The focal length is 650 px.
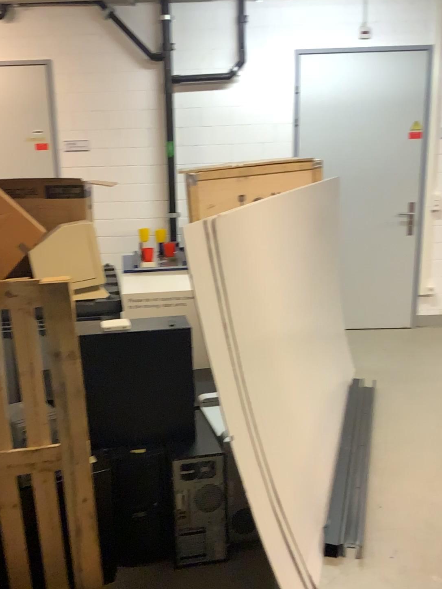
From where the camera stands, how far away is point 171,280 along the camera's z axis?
3.62 metres

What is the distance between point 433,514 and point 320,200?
2.01 m

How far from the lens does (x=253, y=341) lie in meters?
2.43

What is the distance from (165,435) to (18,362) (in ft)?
2.36

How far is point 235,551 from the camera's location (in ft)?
8.42

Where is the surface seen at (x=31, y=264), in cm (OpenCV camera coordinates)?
(-100, -16, 338)

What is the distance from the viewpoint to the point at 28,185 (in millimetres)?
3856

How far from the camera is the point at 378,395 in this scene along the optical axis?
4.17 m

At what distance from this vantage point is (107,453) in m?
2.40

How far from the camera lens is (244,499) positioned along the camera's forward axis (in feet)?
8.36

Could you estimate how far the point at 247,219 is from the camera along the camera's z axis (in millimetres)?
2524

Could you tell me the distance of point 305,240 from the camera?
360cm

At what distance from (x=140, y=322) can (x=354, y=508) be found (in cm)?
127

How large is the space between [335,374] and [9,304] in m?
2.65

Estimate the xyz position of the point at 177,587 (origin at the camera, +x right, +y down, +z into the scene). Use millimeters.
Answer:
(-160, 1077, 2327)

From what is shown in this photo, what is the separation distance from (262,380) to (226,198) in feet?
4.95

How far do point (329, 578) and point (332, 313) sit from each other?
2.19m

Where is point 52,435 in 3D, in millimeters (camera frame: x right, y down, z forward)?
(-574, 480, 2162)
